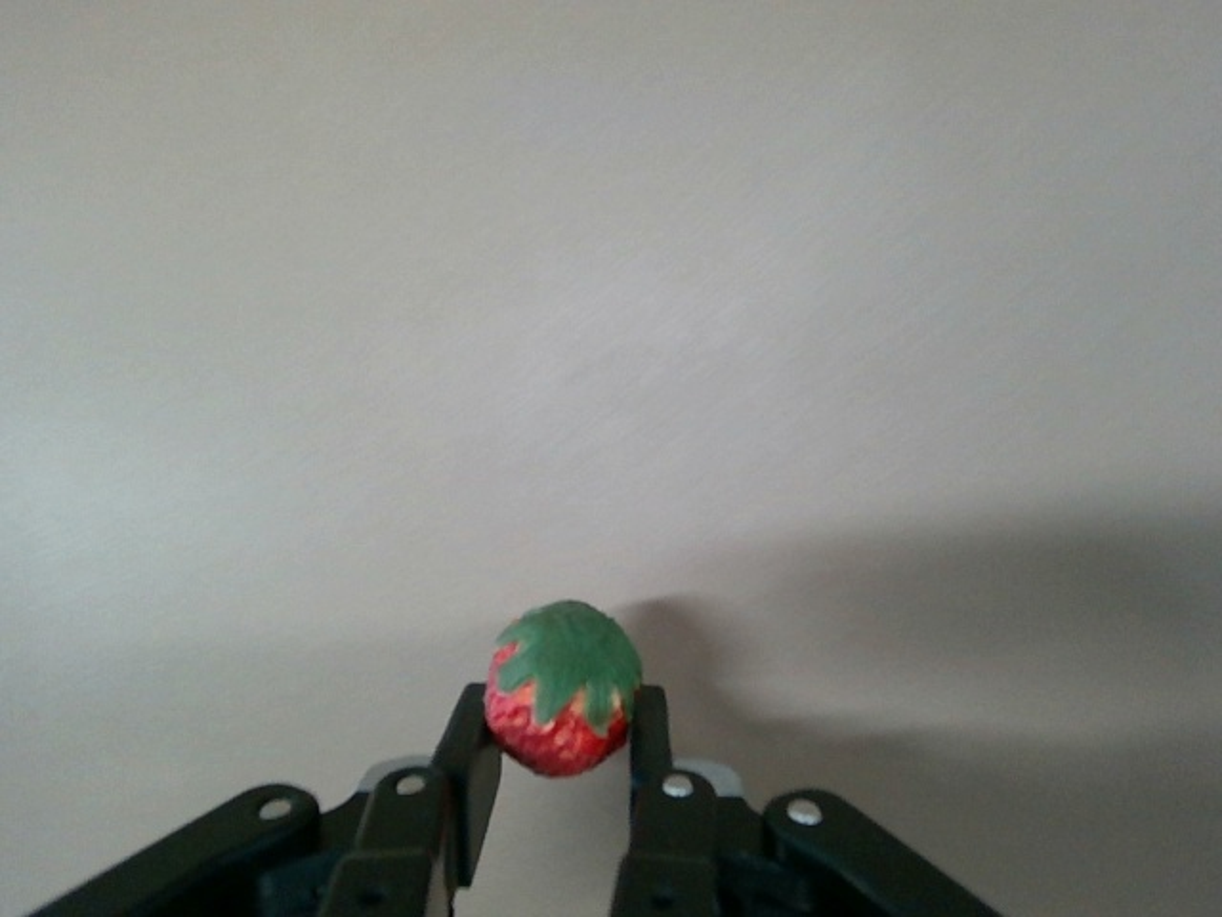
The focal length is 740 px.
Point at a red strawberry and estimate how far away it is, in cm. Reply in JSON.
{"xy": [560, 688], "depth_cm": 13.6}
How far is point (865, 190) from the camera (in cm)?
16.2
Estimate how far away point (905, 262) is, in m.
0.159
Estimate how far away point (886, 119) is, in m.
0.160
